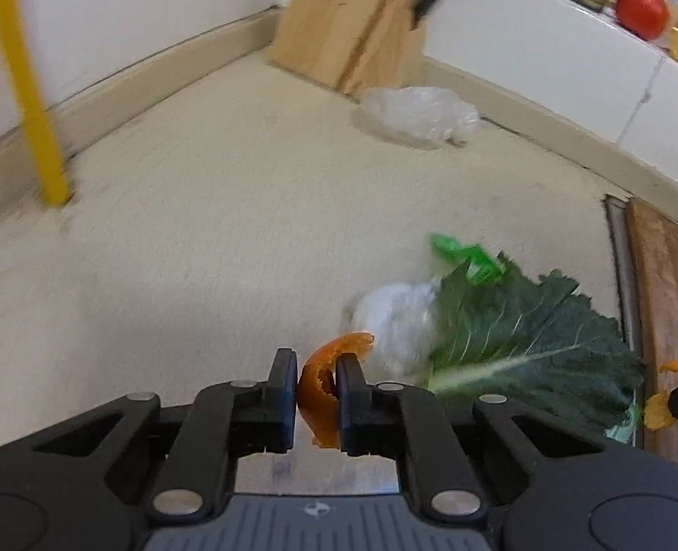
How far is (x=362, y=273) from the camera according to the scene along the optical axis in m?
0.303

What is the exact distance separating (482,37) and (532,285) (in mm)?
327

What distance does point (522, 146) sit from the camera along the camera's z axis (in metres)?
0.498

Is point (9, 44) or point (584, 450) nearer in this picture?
point (584, 450)

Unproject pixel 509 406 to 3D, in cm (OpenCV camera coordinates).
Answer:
(3.6, 2.8, 9.3)

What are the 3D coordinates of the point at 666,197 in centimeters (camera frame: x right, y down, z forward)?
(40.5, -8.9, 47.7)

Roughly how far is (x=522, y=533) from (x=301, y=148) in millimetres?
368

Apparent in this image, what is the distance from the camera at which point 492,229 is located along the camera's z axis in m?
0.373

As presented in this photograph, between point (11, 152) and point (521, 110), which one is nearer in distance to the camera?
point (11, 152)

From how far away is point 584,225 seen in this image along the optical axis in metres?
0.417

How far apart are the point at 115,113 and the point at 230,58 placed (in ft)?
0.585

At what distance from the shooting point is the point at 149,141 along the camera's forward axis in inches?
13.73

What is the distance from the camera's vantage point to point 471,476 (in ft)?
0.217

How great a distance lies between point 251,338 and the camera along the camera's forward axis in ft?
0.823

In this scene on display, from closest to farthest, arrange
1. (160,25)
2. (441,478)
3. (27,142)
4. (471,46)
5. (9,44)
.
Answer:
(441,478), (9,44), (27,142), (160,25), (471,46)

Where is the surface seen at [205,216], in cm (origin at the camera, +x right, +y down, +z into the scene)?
(-8.9, -3.9, 30.6)

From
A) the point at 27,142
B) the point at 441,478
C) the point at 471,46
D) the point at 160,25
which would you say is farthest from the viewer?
the point at 471,46

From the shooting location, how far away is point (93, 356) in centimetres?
21.8

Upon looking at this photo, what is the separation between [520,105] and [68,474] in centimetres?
54.8

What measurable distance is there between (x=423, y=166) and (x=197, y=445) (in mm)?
373

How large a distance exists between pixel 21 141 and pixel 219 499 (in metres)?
0.303

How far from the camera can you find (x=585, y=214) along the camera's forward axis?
43.2 centimetres

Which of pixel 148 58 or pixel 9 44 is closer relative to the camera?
pixel 9 44
